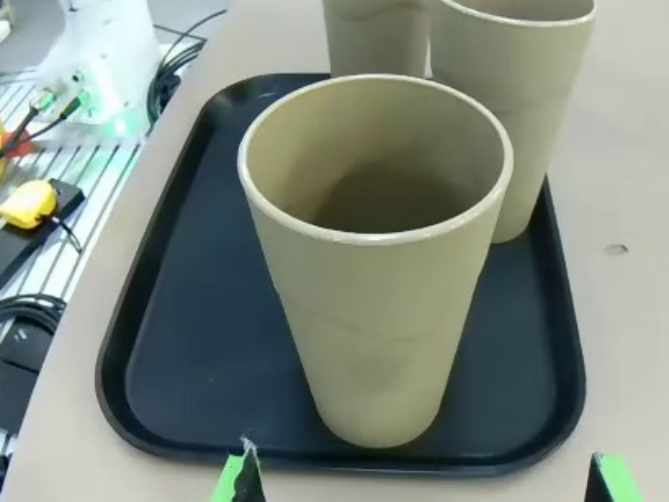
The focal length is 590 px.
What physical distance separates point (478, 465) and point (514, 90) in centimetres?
18.2

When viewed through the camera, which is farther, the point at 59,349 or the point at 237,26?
the point at 237,26

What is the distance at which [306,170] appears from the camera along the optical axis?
0.753ft

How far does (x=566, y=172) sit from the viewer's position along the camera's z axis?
41.6 centimetres

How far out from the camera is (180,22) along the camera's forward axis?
2.570 meters

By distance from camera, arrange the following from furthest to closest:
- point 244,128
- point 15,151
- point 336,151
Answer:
point 15,151 → point 244,128 → point 336,151

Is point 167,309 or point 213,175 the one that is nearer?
point 167,309

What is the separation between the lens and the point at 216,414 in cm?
29.7

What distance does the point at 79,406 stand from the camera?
1.009ft

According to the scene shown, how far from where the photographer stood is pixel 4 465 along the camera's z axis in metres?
0.403

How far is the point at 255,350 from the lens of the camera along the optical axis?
1.059 feet

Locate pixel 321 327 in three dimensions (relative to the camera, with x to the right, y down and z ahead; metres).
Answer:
(-0.005, 0.026, 0.200)

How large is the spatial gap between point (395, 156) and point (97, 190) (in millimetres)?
527

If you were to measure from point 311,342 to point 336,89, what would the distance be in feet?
0.307

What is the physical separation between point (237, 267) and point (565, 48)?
227 millimetres

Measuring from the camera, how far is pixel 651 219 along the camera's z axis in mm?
378

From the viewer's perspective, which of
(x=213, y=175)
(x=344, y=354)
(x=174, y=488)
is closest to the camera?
(x=344, y=354)

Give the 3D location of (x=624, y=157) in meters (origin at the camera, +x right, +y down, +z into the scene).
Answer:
(0.226, -0.078, 0.427)

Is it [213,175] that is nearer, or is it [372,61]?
[372,61]

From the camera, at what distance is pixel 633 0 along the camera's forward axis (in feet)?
2.121

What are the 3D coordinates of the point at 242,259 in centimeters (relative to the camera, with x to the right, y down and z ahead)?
(-5.8, 0.5, 37.0)

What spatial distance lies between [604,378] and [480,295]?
0.087 metres

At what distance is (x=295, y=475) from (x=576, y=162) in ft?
1.009
